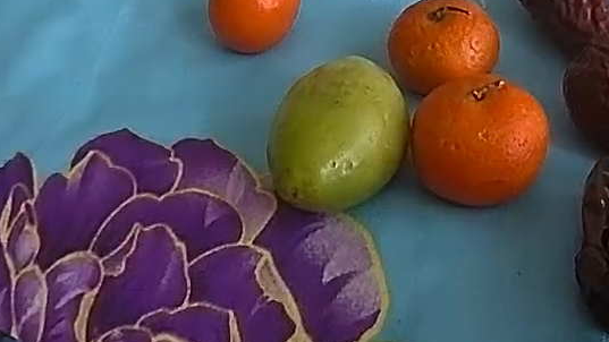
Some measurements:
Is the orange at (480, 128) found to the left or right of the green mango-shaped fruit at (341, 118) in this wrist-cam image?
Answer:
right
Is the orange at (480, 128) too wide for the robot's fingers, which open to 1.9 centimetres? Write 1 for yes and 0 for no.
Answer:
1
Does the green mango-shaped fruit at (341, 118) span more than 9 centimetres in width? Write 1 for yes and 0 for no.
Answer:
0
